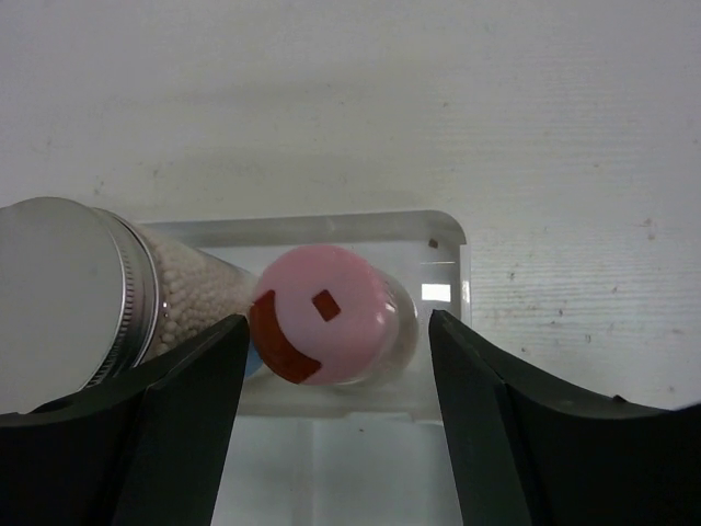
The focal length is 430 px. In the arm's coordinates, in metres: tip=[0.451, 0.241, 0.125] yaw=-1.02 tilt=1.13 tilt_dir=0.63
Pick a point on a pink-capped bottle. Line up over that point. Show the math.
Pink-capped bottle: at (332, 320)
Going straight down, the gripper lands at: (338, 322)
Gap right in the image ≈ 0.001 m
Gap up in the image ≈ -0.001 m
Image right, in the arm's axes = (cos(yaw), sin(yaw)) = (cos(-1.02), sin(-1.02)) = (0.523, -0.852)
Image up, in the arm's axes = (-sin(yaw), cos(yaw)) = (0.852, 0.523)
Move = gap right * image right + gap up * image up = 0.001 * (0.523, -0.852) + (-0.001) * (0.852, 0.523) = (0.000, -0.001) m
Goal = tip + move = (0.451, 0.241) + (0.000, -0.001) = (0.451, 0.240) m
Distance to move = sqrt(0.000^2 + (-0.001)^2) = 0.001 m
Lined up before the move (within 0.02 m)? 0.001 < 0.02, so yes
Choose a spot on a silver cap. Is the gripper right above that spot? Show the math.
Silver cap: at (79, 296)
Going straight down, the gripper lands at: (338, 322)
Gap right in the image ≈ -0.054 m
Gap up in the image ≈ 0.002 m
Image right, in the arm's axes = (cos(yaw), sin(yaw)) = (cos(-1.02), sin(-1.02)) = (0.523, -0.852)
Image up, in the arm's axes = (-sin(yaw), cos(yaw)) = (0.852, 0.523)
Move = gap right * image right + gap up * image up = -0.054 * (0.523, -0.852) + 0.002 * (0.852, 0.523) = (-0.027, 0.047) m
Goal = tip + move = (0.451, 0.241) + (-0.027, 0.047) = (0.424, 0.288) m
Distance to move = sqrt((-0.027)^2 + 0.047^2) = 0.054 m
Lined up (within 0.02 m)? 0.054 >= 0.02, so no
